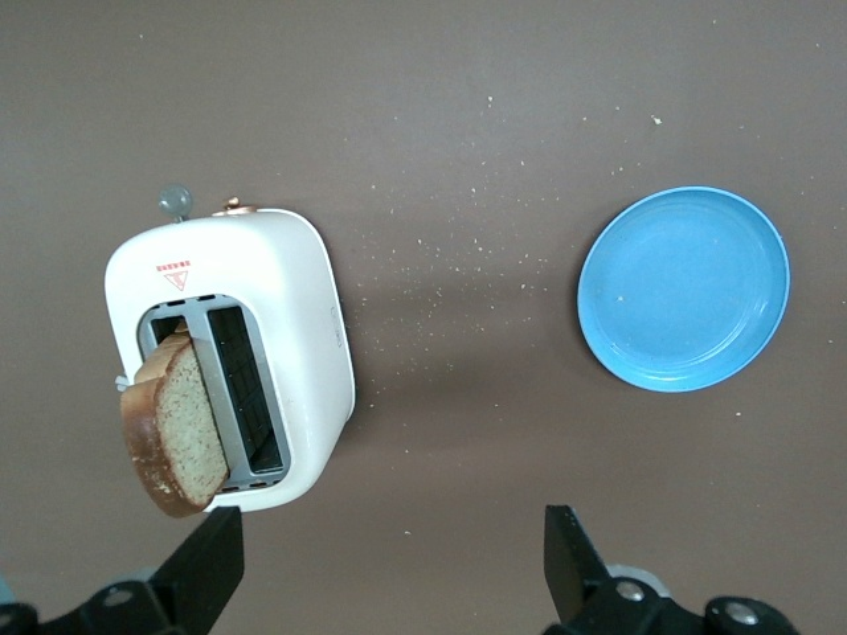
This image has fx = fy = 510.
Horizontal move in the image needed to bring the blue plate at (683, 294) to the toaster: left.
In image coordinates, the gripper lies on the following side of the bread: right.
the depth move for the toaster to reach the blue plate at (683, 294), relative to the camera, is farther
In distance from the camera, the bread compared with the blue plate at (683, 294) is closer.
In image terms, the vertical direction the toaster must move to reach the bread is down.
